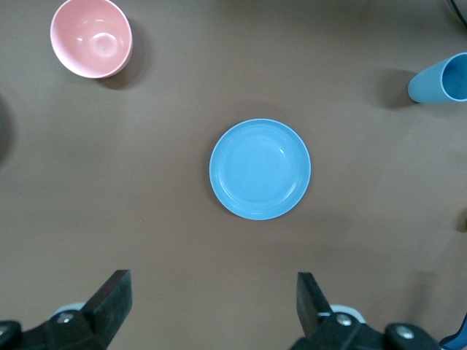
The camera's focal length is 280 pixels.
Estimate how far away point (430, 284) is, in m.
0.618
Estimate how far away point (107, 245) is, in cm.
57.9
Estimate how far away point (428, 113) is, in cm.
57.2
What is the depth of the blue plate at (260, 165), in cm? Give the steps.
True span ≈ 20.1 cm
Edges: (209, 169), (311, 169)
Span in the image = 311 - 209 = 102 px
Depth = focal length × true span / span in the image = 280 × 20.1 / 102 = 55.2 cm
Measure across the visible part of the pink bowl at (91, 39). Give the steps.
True span ≈ 13.5 cm
Edges: (50, 39), (131, 39)
Span in the image = 131 - 50 = 81 px
